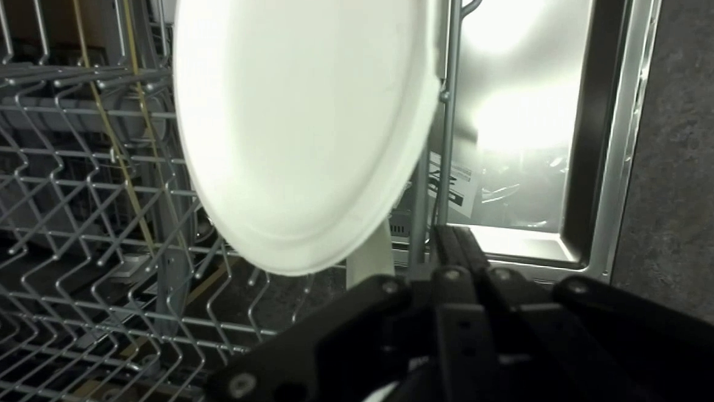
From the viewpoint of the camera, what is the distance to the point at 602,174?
60.1 cm

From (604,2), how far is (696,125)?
0.364 metres

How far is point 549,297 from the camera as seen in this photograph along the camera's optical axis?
11.6cm

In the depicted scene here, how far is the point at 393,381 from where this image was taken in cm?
11.8

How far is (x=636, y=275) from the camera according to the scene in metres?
0.856

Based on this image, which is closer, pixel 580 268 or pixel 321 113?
pixel 321 113

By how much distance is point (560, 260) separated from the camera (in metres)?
0.647

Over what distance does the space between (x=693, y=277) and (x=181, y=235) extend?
90.9cm

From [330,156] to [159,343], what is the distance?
1.151 feet

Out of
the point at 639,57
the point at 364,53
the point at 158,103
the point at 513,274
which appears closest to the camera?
the point at 513,274

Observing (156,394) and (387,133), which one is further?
(156,394)

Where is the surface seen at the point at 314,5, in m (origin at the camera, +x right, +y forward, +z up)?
(-0.017, 0.176, 0.077)

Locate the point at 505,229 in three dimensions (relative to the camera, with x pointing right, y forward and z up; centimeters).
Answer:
(23.0, 68.8, -4.3)

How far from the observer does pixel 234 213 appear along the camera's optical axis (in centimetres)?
20.4

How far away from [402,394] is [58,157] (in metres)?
0.388

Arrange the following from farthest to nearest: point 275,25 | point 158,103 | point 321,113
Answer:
point 158,103 > point 275,25 > point 321,113

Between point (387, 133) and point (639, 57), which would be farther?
point (639, 57)

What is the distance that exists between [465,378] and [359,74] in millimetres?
112

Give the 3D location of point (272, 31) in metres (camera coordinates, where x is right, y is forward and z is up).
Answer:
(-0.037, 0.199, 0.075)

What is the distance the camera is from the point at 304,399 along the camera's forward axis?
0.087 meters

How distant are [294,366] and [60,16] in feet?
1.282

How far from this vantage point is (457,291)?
0.388 feet

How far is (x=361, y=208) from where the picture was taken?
5.35 inches
